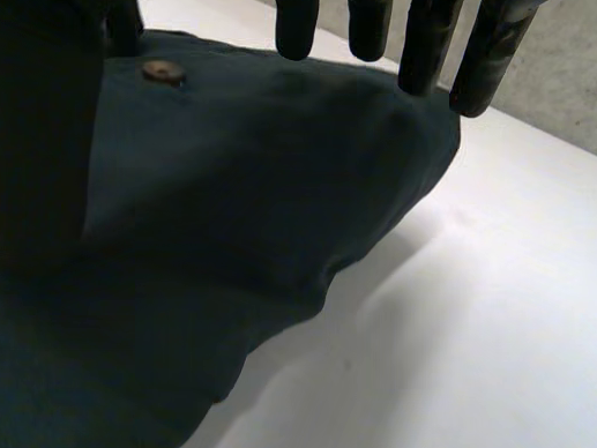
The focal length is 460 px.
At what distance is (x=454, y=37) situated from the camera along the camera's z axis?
0.61m

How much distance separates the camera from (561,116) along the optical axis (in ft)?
1.87

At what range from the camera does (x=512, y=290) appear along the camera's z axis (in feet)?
1.04

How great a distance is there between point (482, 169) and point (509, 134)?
0.404 feet

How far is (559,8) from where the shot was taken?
0.53 meters

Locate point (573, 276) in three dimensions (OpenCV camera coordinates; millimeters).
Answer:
(205, 39, 346)

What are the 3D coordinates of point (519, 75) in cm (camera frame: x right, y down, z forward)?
(27.9, -18.8, 58.2)

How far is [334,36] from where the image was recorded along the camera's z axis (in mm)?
709

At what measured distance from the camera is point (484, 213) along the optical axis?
1.255ft

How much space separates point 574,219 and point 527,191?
0.05 metres

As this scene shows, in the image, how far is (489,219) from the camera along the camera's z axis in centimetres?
37.6

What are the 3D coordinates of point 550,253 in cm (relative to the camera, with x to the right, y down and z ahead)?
(19.7, 2.3, 36.3)

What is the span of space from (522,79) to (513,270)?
13.90 inches

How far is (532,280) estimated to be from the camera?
331 millimetres

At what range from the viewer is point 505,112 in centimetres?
60.7

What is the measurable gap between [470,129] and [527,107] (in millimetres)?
129
